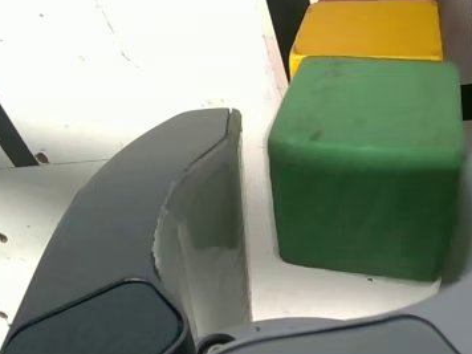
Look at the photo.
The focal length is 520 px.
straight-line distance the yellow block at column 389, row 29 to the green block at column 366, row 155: 59 millimeters
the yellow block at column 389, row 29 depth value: 150 millimeters
